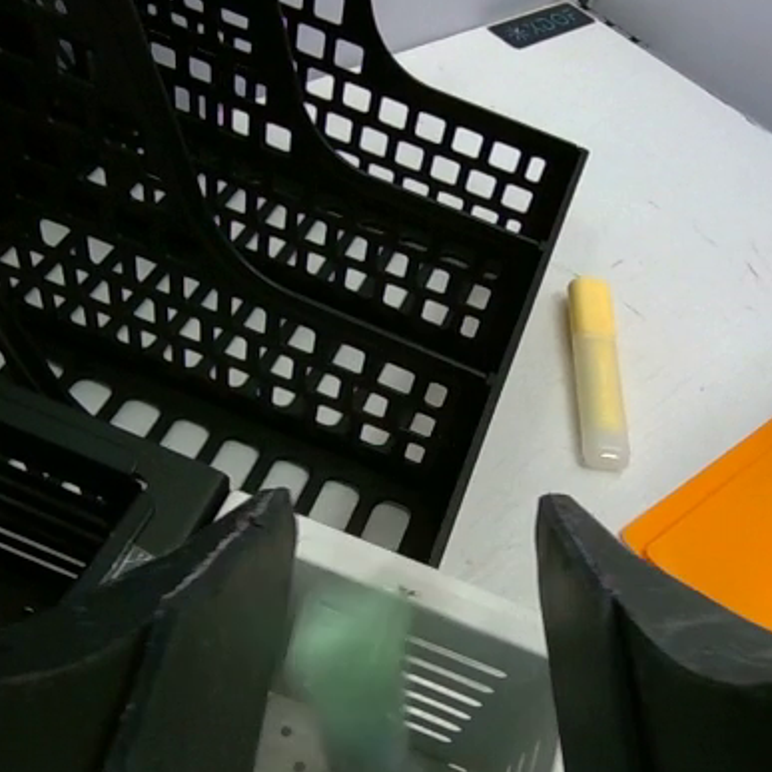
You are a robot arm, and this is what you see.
Operator: How far does the camera sit from the organizer at [485, 623]? (Unit: centimeters)
Robot: 18 cm
Operator: left or right of the gripper, the organizer at [485, 623]?
Robot: right
